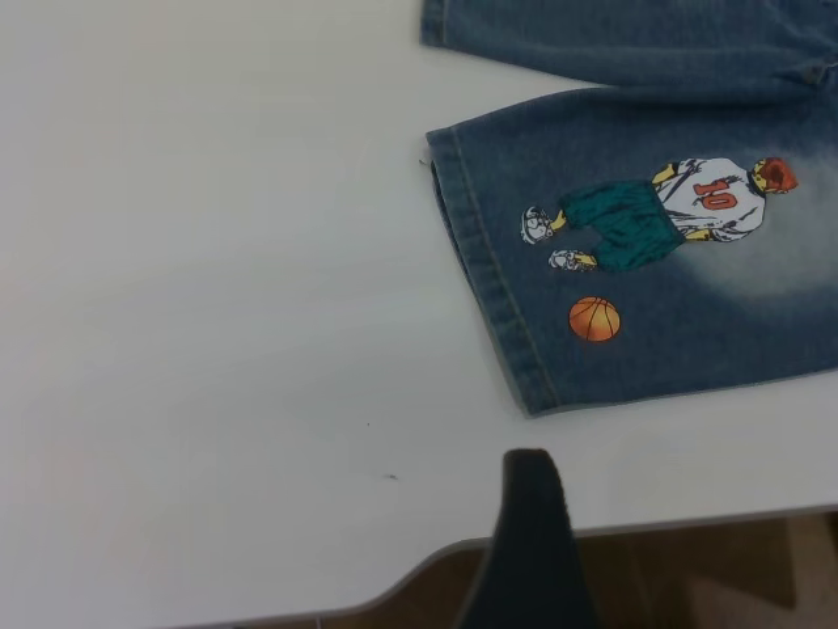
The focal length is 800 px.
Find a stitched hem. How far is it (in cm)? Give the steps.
Position in the image: (455, 193)
Endpoints: (467, 280), (500, 267)
Size in pixels = sqrt((500 - 467)^2 + (280 - 267)^2) = 35 px
Actual size ≈ 2.1 cm
Depth = focal length * actual size / size in pixels = 800 * 2.1 / 35 = 48.0 cm
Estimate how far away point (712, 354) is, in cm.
43.8
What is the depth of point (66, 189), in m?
0.499
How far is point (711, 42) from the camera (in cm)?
53.2
